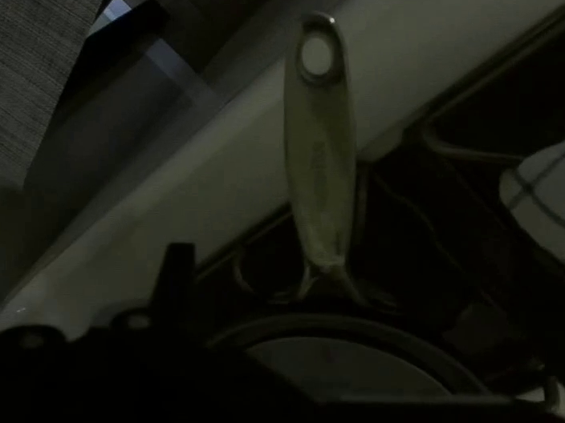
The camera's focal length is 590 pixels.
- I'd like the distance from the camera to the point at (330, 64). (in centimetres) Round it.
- approximately 21 cm
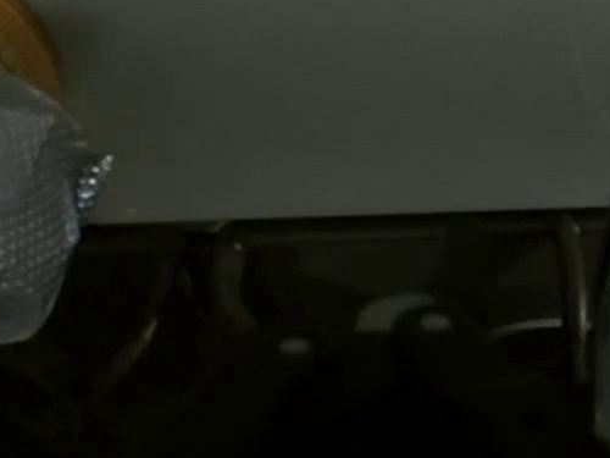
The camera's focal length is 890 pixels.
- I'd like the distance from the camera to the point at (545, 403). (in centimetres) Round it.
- approximately 10 cm
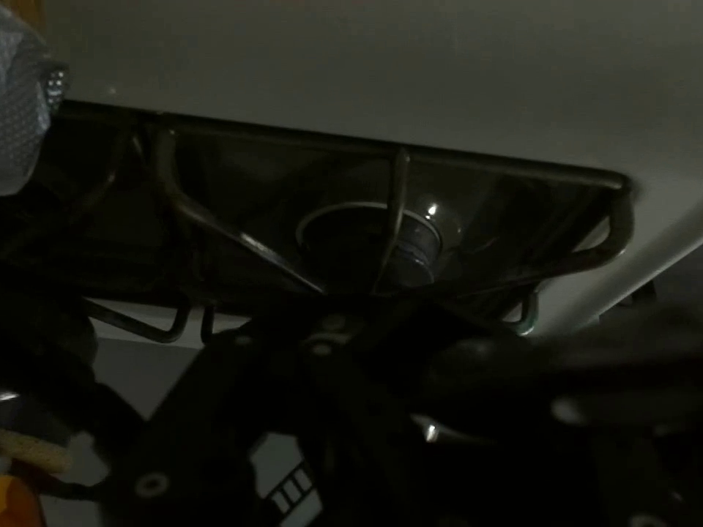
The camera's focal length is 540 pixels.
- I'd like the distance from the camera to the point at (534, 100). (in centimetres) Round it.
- approximately 21 cm
